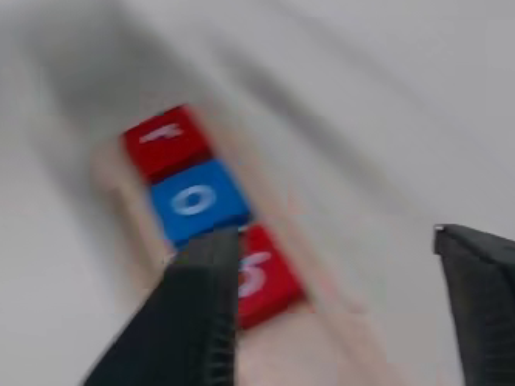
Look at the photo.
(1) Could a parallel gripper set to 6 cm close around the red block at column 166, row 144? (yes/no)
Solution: Yes
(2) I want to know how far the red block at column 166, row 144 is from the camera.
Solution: It's 23.1 cm away.
